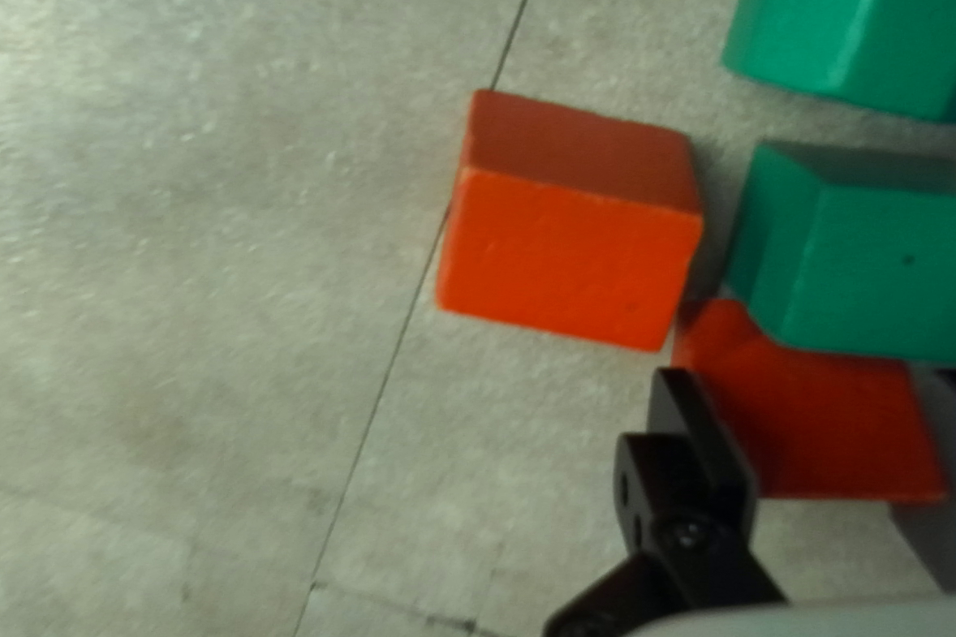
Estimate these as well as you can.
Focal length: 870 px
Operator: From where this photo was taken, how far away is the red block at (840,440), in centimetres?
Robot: 15.0 centimetres
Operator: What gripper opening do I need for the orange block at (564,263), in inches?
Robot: 1.6 inches
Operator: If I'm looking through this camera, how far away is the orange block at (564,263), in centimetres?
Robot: 14.0 centimetres
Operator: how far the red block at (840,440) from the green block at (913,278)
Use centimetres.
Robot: 3.1 centimetres
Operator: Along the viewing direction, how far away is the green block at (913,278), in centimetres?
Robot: 13.3 centimetres
